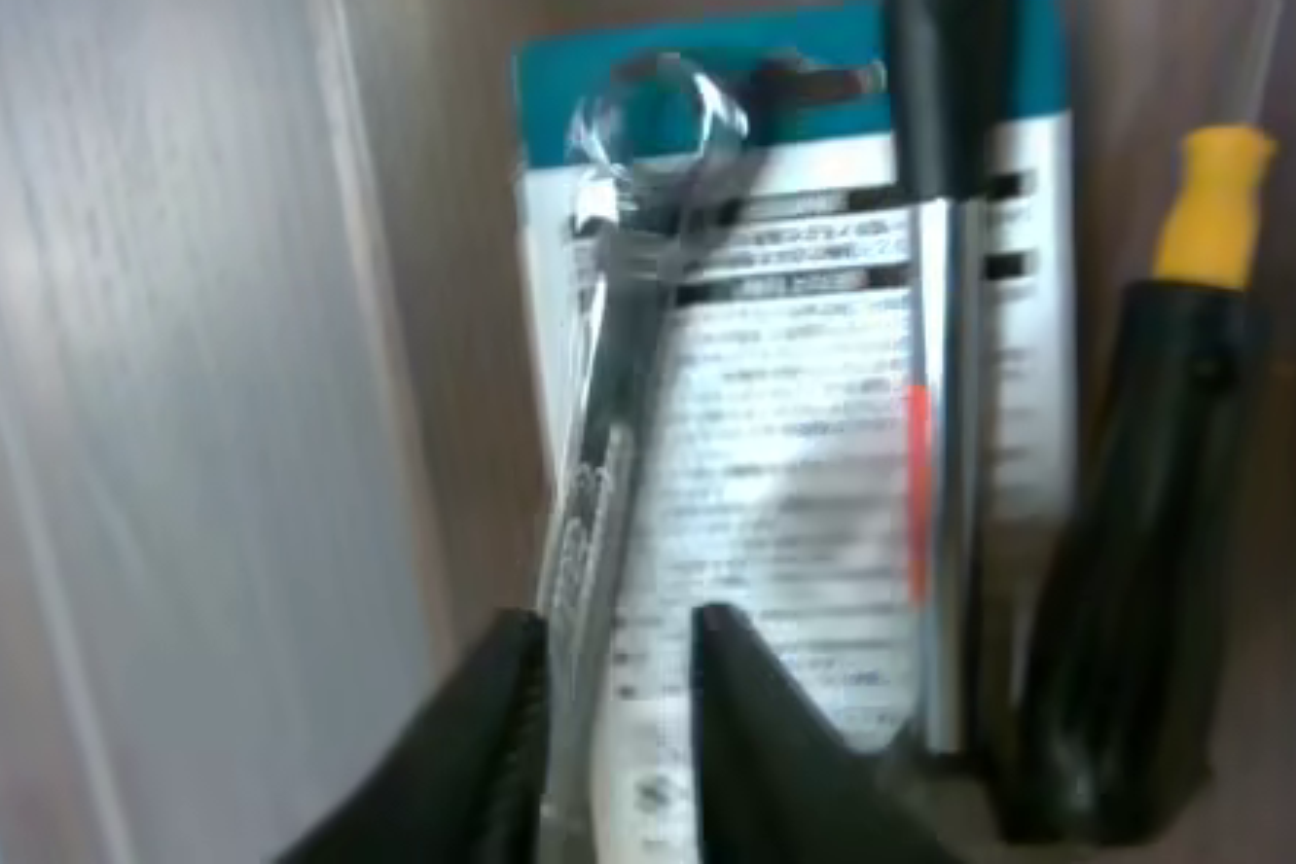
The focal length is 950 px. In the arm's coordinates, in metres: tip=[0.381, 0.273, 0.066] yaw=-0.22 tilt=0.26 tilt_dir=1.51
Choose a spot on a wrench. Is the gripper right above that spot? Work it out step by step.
Wrench: at (611, 369)
Where the gripper would land: (615, 512)
Error right in the image ≈ -0.001 m
Error up in the image ≈ 0.022 m
Image right, in the arm's axes = (cos(yaw), sin(yaw)) = (cos(-0.22), sin(-0.22)) = (0.976, -0.218)
Image up, in the arm's axes = (-sin(yaw), cos(yaw)) = (0.218, 0.976)
Move = error right × image right + error up × image up = -0.001 × (0.976, -0.218) + 0.022 × (0.218, 0.976) = (0.004, 0.022) m
Target = tip + move = (0.381, 0.273) + (0.004, 0.022) = (0.385, 0.295) m
Distance to move = √(0.004² + 0.022²) = 0.022 m
Lined up (within 0.02 m)? 0.022 ≥ 0.02, so no
